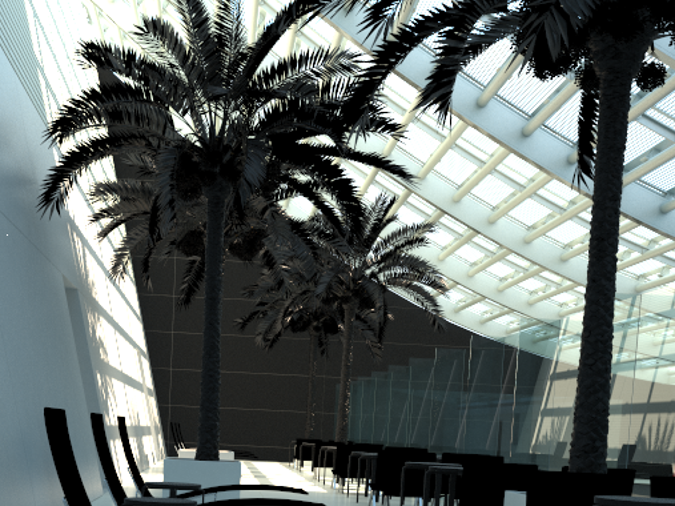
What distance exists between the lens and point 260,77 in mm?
15901

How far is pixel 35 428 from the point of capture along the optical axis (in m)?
11.7

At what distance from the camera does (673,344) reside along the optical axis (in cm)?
1149

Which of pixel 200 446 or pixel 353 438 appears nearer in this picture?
pixel 200 446

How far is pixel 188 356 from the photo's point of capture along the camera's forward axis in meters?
39.8

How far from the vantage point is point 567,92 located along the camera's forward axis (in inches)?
778

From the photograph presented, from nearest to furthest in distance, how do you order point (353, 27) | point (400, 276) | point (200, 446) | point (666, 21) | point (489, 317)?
1. point (666, 21)
2. point (200, 446)
3. point (353, 27)
4. point (400, 276)
5. point (489, 317)

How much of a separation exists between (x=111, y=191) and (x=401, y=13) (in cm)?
560

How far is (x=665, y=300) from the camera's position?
11.9 metres

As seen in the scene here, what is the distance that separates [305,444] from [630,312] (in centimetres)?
1906

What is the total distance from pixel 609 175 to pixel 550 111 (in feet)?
35.2

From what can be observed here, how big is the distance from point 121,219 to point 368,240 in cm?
812

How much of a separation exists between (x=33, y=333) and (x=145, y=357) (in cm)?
2459

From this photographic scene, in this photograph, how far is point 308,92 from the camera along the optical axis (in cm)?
1421

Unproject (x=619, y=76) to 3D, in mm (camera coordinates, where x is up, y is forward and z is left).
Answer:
(1352, 10340, -2269)

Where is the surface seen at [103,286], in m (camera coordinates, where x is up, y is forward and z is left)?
(-0.66, 24.84, 4.92)

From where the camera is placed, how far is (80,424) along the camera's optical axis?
15708 mm

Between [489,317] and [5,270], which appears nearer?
[5,270]

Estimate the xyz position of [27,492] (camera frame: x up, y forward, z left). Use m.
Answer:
(-2.12, 10.38, 2.85)

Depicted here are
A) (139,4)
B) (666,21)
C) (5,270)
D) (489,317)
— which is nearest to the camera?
(666,21)

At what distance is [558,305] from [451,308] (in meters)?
6.30

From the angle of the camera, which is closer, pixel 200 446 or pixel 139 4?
pixel 200 446

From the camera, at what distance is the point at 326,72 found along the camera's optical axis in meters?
16.0
